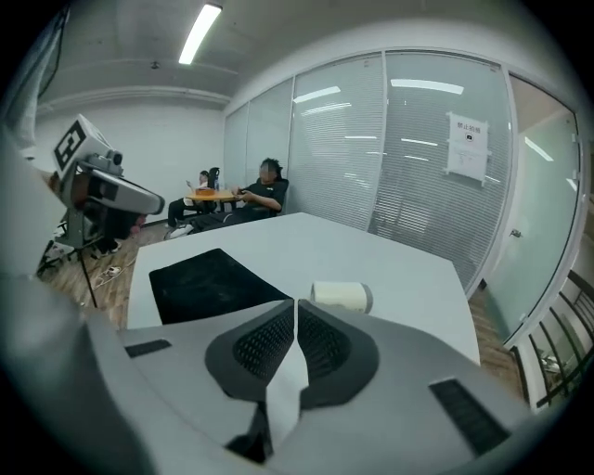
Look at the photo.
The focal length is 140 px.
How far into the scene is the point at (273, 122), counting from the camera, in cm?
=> about 161.4 centimeters
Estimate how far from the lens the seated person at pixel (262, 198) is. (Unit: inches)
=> about 52.3 inches
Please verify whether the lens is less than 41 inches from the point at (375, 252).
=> yes
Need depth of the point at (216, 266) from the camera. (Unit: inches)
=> about 14.4 inches
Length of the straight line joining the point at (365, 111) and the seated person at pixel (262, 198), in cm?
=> about 121.5 centimeters
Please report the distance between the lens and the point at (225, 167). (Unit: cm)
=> about 280.4 centimeters
